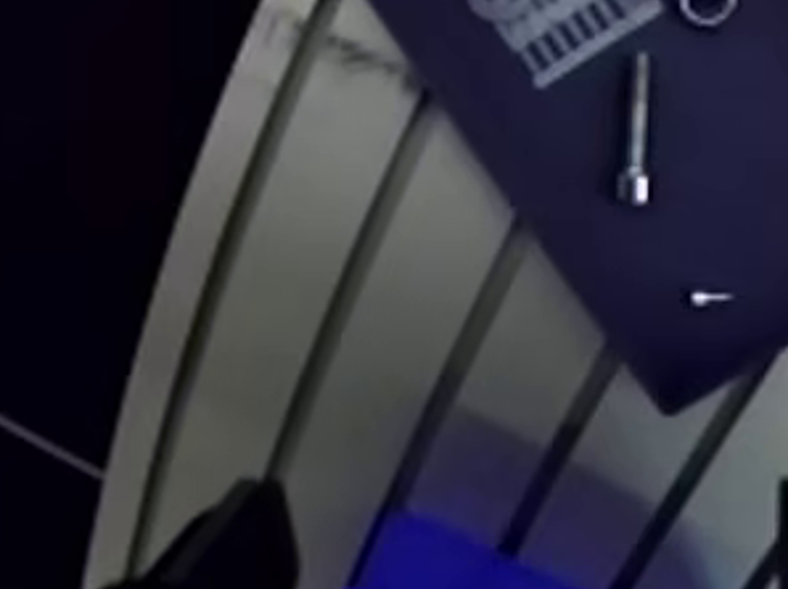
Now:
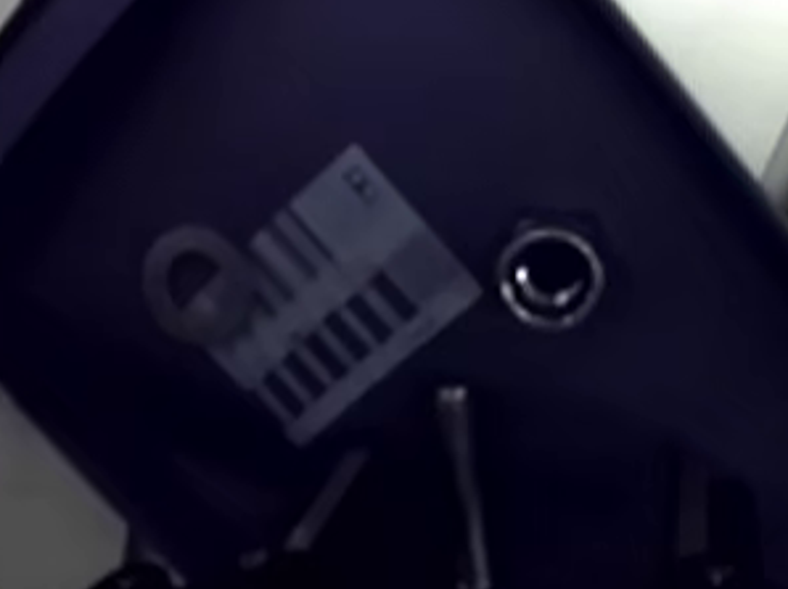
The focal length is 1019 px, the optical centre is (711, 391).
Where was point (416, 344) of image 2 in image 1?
[622, 33]
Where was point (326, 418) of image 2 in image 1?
[560, 72]
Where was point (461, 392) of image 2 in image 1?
[644, 56]
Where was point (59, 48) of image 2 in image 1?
out of view
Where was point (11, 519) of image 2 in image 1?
[311, 139]
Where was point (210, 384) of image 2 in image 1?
[492, 47]
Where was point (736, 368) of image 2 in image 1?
out of view
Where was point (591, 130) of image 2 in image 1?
out of view
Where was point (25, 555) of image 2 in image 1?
[312, 167]
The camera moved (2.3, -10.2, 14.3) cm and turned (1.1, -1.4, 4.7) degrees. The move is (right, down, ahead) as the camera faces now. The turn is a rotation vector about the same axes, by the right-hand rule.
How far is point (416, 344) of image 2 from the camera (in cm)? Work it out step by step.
Same point in image 1: (622, 33)
Lens distortion: too large to triangulate
Depth: about 18.0 cm
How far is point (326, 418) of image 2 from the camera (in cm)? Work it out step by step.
Same point in image 1: (560, 72)
Lens distortion: too large to triangulate
Depth: about 18.5 cm
